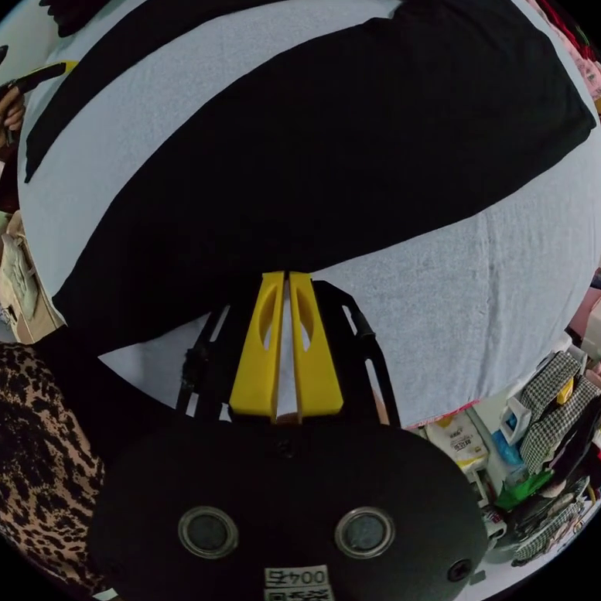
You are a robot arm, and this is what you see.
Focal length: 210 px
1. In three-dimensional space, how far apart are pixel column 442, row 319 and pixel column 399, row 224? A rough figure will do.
124 millimetres
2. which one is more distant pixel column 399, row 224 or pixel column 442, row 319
Pixel column 442, row 319
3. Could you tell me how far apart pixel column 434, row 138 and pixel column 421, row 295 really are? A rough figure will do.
166 millimetres
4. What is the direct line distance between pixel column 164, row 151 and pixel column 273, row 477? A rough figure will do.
287 millimetres
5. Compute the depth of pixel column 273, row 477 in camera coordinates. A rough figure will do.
41 millimetres
